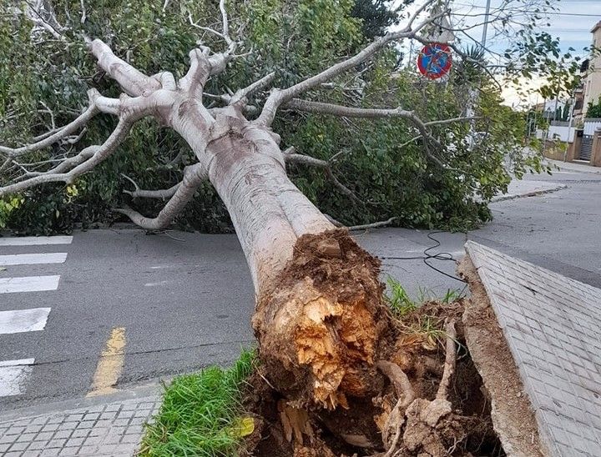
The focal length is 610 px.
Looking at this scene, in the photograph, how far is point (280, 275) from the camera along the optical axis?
2.62 metres

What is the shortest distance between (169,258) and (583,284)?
507 cm

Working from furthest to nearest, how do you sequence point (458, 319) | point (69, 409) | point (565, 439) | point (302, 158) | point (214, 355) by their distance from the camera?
point (302, 158) > point (214, 355) > point (69, 409) > point (458, 319) > point (565, 439)

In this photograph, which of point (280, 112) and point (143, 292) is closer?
point (143, 292)

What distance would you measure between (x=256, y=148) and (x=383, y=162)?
4.37 m

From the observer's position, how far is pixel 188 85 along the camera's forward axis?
589 cm

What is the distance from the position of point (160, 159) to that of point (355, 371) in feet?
21.9

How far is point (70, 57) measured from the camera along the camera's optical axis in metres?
7.88

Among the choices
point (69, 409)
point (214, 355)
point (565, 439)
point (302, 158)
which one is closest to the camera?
point (565, 439)

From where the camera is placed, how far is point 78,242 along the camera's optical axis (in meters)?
8.30

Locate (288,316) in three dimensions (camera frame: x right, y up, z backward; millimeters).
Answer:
(-46, -337, -2324)

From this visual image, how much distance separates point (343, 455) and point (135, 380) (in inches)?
88.2

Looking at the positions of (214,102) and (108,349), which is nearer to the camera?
(108,349)

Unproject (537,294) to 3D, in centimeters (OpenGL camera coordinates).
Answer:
(112, -31, -287)

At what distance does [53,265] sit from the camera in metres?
7.09

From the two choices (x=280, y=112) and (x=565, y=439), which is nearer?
(x=565, y=439)

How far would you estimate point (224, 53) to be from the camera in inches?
290

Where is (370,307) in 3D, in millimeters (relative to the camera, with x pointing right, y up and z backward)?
(283, -321, -2469)

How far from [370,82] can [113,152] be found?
12.3ft

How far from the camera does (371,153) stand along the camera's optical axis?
8.05 metres

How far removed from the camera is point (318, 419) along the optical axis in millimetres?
2600

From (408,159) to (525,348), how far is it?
673 centimetres

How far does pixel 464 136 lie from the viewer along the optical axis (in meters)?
9.12
